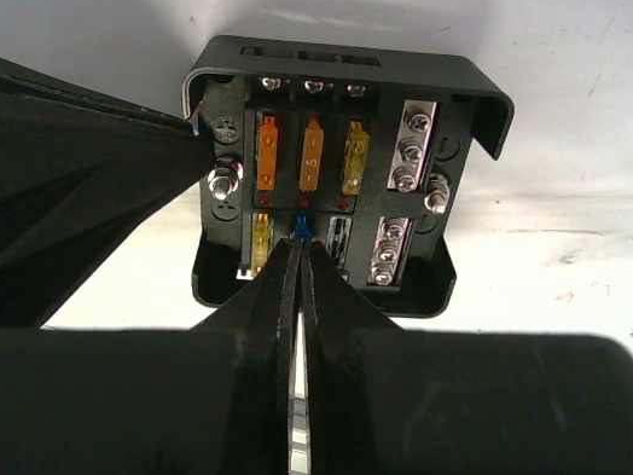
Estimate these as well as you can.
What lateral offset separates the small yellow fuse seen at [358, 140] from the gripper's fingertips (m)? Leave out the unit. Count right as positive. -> 0.020
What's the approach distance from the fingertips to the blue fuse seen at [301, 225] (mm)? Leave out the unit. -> 9
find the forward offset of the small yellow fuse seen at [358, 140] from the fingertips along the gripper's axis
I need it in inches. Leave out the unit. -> 0.7
